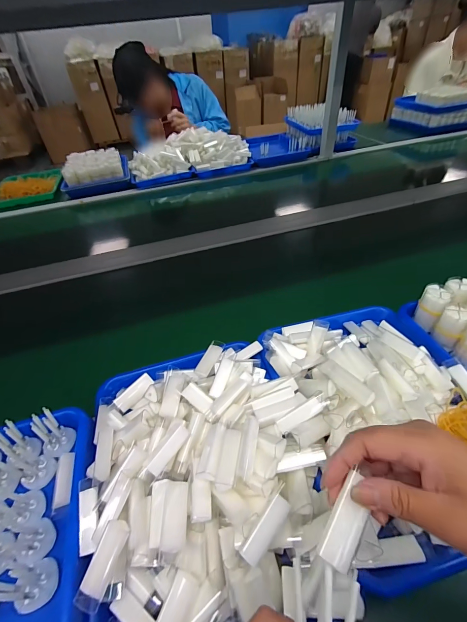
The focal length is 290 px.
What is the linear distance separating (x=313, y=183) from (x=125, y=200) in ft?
2.63

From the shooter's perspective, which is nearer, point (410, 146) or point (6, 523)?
point (6, 523)

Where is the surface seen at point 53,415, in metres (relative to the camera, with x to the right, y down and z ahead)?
(-0.224, 0.130, 0.359)

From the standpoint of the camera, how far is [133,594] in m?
0.27

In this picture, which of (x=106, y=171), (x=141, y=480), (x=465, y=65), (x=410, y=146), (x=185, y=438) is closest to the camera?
(x=141, y=480)

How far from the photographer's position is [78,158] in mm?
1130

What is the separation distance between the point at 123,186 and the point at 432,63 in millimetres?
1694

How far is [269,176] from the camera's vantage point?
3.924ft

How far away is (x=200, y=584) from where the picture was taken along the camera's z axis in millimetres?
255

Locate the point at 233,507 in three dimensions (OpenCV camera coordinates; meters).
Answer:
(0.000, 0.190, 0.280)

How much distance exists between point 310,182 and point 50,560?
1381 millimetres

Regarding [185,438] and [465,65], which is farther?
[465,65]

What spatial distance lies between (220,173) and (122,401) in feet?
3.30

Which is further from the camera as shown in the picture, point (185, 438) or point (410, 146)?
point (410, 146)

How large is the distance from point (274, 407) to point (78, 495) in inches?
9.11

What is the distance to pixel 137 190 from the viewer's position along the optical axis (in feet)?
3.58

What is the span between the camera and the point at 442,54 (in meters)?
1.45

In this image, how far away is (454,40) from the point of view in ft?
4.67

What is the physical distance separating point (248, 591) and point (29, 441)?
30.9 centimetres

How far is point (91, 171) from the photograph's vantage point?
1.05 m

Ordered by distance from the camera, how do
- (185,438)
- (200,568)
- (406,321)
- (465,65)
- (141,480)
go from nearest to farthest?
(200,568)
(141,480)
(185,438)
(406,321)
(465,65)

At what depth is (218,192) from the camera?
1.25 metres

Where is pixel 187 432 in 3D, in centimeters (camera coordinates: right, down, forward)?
(-5.4, 14.1, 33.7)
